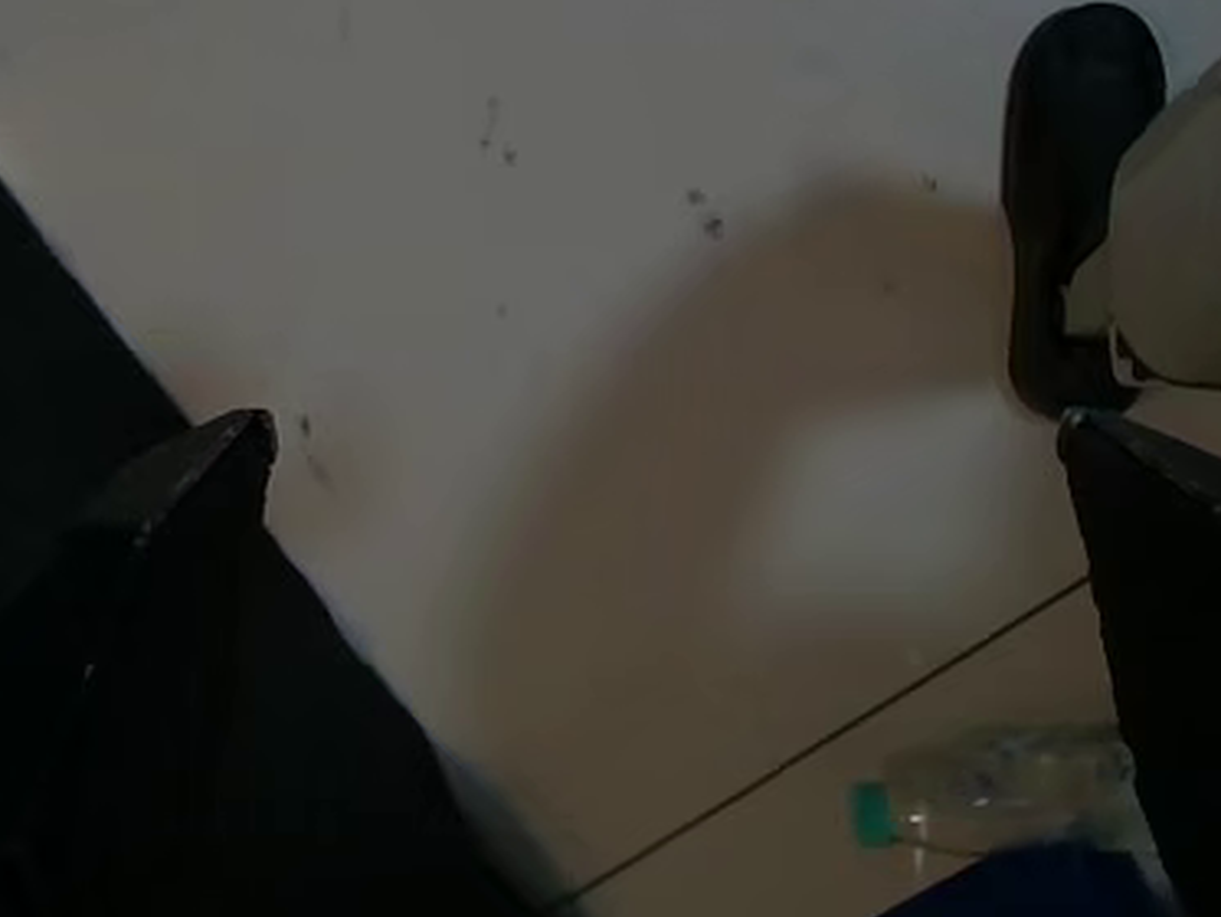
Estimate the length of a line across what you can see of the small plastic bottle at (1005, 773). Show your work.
Actual span ≈ 5.3 cm
Edges: (1003, 845), (1007, 723)
Span in pixels = √((1007 − 1003)² + (845 − 723)²) = 122 px
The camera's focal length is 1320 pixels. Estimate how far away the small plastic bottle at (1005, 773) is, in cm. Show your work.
Distance from the camera = focal length × actual span ÷ span in pixels = 1320 × 5.3 ÷ 122 = 57.3 cm
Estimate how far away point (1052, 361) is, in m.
0.566
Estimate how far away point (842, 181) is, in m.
0.594
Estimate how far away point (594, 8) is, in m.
0.597
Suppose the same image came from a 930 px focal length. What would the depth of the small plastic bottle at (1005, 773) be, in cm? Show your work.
Distance from the camera = focal length × actual span ÷ span in pixels = 930 × 5.3 ÷ 122 = 40.4 cm
